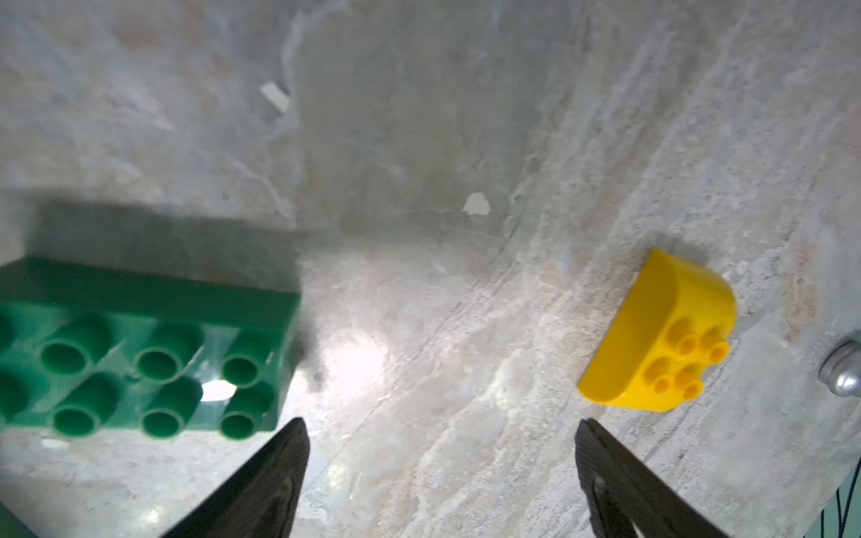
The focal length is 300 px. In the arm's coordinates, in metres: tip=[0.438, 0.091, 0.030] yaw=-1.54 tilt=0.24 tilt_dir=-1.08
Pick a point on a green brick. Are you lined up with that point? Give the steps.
Green brick: pixel (118, 344)
Where the gripper would land: (425, 377)
Error right in the image ~ -0.083 m
Error up in the image ~ 0.036 m
Image right, in the arm's axes = (cos(yaw), sin(yaw)) = (cos(-1.54), sin(-1.54)) = (0.031, -1.000)
Image up, in the arm's axes = (-sin(yaw), cos(yaw)) = (1.000, 0.031)
Move = error right * image right + error up * image up = -0.083 * (0.031, -1.000) + 0.036 * (1.000, 0.031) = (0.033, 0.084) m
Target = tip + move = (0.438, 0.091) + (0.033, 0.084) = (0.471, 0.175) m
Length of the move = sqrt(0.033**2 + 0.084**2) = 0.090 m
Lined up (within 0.02 m)? 0.090 >= 0.02, so no
